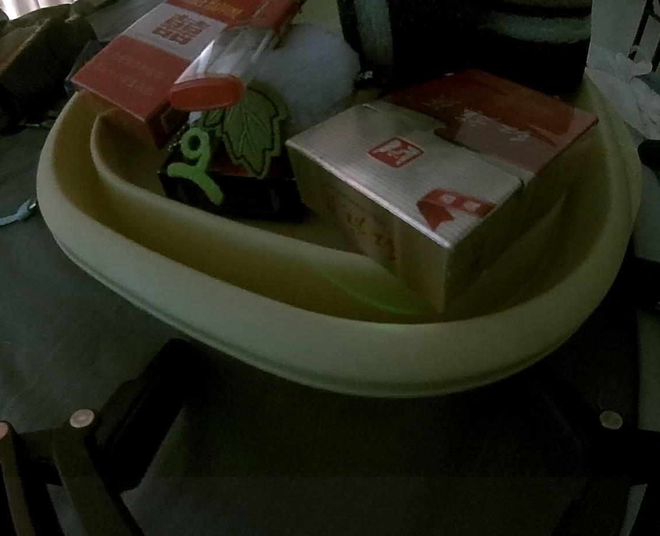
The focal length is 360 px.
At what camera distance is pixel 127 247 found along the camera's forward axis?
0.265ft

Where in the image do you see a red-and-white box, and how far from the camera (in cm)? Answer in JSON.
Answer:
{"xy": [158, 51], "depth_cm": 10.9}

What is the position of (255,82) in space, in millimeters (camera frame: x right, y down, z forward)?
(-21, -51, 89)

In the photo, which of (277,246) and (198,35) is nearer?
(277,246)

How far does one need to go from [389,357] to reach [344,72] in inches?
3.22

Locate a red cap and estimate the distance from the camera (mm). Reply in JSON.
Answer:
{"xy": [210, 83], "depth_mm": 77}

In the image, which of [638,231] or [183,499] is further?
[638,231]

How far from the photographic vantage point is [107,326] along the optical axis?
0.344ft

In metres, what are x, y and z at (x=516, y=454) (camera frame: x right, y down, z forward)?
(0.053, 0.055, 0.085)

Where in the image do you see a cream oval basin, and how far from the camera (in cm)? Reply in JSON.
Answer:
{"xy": [257, 336], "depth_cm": 7.0}

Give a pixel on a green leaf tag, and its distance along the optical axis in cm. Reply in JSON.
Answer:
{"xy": [249, 133], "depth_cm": 9.5}

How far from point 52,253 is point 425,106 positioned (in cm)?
15.3

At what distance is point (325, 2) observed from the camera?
7.54 inches

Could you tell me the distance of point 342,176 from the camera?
0.246 feet

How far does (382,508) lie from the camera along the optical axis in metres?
0.080

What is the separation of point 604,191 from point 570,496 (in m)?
0.096

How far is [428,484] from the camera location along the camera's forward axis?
8.3 centimetres

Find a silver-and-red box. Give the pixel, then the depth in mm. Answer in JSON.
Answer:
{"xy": [443, 173], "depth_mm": 73}

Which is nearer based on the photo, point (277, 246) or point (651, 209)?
point (277, 246)

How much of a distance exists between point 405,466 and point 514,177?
78 mm

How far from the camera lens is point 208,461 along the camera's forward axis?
0.087 m

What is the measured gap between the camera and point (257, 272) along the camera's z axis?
87mm
